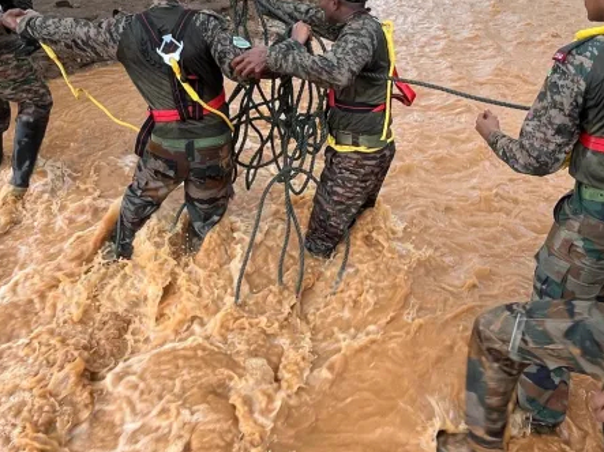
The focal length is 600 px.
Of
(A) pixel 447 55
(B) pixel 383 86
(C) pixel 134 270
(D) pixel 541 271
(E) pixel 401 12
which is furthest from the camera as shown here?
(E) pixel 401 12

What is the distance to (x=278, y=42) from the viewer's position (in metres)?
2.99

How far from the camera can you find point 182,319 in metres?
3.62

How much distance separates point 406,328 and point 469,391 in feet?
3.77

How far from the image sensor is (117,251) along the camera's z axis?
12.8ft

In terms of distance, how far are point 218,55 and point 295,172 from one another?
865mm

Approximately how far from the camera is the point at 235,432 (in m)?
2.98

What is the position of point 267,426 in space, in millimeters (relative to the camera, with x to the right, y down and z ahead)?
(-157, 962, 3046)

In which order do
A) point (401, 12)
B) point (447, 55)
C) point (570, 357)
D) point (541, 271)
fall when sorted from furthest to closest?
1. point (401, 12)
2. point (447, 55)
3. point (541, 271)
4. point (570, 357)

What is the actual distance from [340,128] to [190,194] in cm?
101

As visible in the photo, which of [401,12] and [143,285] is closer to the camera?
[143,285]

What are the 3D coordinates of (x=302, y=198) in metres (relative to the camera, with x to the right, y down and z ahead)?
(0.01, -0.24, 4.73)

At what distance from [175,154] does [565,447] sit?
249 centimetres

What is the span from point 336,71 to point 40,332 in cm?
220

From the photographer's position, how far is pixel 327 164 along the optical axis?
12.0 ft

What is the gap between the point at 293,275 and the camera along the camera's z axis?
3.97m

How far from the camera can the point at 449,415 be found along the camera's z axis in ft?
10.1

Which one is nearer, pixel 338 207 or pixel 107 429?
pixel 107 429

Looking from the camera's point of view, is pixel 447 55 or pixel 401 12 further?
pixel 401 12

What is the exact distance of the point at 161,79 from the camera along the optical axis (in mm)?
3191

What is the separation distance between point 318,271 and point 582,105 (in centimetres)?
213

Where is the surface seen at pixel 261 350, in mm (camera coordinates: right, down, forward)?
(-222, 685, 3490)

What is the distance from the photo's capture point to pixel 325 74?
2.90m
